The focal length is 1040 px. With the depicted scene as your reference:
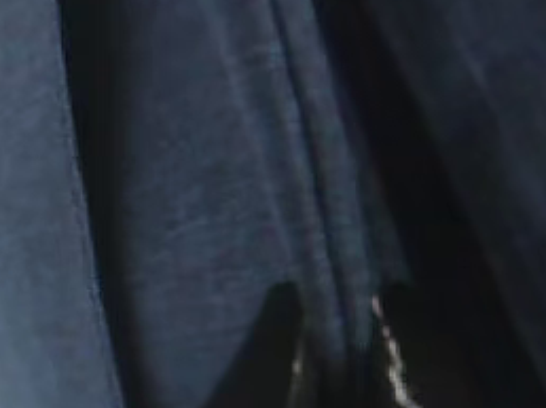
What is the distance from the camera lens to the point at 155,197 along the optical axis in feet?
0.463

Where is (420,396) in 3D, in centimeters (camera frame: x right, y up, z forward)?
(1.3, -1.7, 9.3)

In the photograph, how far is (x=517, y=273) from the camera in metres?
0.116

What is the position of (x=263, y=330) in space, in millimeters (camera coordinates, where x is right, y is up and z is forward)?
(-1, -12, 105)

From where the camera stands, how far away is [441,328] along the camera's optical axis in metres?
0.107

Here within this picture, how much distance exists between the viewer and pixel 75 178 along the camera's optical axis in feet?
0.502

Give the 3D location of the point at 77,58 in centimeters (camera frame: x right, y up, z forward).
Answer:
(-2.7, 2.1, 14.6)

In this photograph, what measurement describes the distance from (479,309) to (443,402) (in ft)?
0.098

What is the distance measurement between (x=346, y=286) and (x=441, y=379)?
0.048 ft

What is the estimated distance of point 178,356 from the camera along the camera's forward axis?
14.5 centimetres

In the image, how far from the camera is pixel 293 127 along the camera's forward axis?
108 mm

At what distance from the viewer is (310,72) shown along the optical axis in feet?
0.351

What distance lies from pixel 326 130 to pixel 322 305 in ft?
0.058

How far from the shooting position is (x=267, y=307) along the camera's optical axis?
4.38 inches

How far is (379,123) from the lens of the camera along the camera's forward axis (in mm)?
117

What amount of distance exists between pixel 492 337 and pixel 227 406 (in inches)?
1.59
